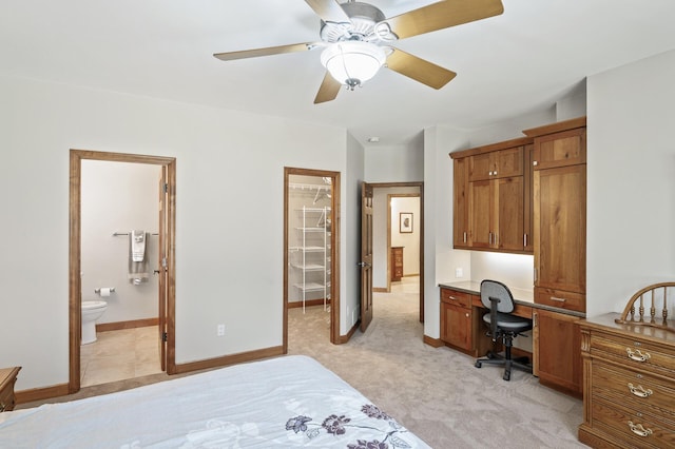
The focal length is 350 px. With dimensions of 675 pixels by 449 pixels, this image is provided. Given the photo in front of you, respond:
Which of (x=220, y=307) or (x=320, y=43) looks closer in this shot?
(x=320, y=43)

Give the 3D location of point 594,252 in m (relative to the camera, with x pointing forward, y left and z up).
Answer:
(2.76, -2.02, -0.22)

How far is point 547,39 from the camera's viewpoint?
224 cm

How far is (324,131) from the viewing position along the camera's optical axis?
4.18 metres

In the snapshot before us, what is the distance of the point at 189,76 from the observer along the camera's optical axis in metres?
2.81

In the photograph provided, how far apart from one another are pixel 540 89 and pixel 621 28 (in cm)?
93

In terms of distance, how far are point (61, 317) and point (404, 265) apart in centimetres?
757

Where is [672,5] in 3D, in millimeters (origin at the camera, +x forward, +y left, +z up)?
(1897, -1816, 1187)

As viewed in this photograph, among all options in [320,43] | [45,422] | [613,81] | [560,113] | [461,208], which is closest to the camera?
[45,422]

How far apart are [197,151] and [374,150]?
272 cm

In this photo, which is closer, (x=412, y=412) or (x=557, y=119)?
(x=412, y=412)

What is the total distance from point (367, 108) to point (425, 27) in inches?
81.8

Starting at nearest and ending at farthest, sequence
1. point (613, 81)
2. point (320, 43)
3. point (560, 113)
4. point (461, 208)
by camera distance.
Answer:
1. point (320, 43)
2. point (613, 81)
3. point (560, 113)
4. point (461, 208)

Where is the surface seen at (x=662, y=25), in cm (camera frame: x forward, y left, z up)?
(209, -195, 119)

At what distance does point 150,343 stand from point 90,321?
0.76 m

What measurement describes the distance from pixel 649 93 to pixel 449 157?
2.00m

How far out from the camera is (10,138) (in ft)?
9.23

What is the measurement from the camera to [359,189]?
495cm

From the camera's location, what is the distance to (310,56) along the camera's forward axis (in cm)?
246

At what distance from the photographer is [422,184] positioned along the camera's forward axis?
502 centimetres

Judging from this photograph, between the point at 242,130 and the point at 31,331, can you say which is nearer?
the point at 31,331

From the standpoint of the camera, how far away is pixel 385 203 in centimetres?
756

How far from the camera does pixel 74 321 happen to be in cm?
302
